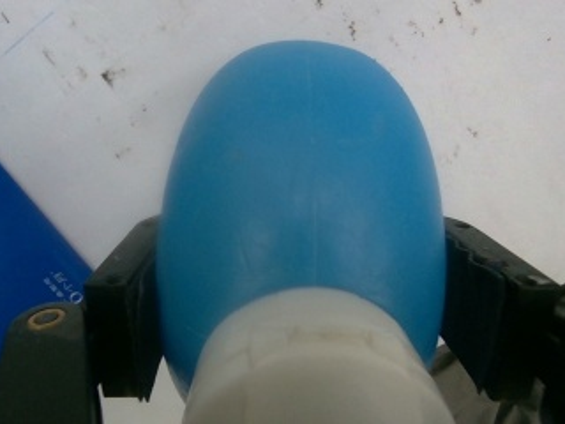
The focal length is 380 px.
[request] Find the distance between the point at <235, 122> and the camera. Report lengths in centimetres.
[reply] 8 centimetres
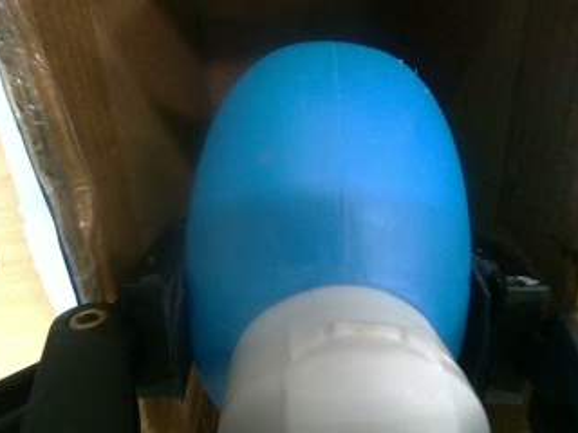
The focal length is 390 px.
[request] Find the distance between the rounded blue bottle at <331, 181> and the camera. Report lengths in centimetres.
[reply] 7 centimetres
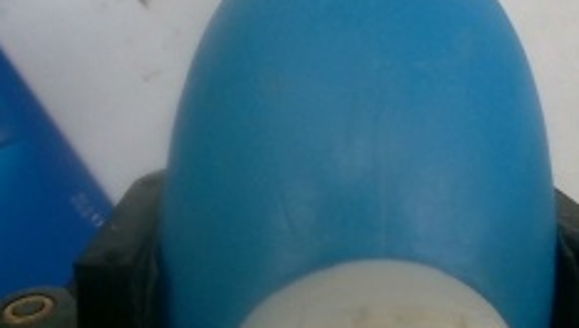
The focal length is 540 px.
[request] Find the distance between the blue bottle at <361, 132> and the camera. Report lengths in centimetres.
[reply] 7 centimetres
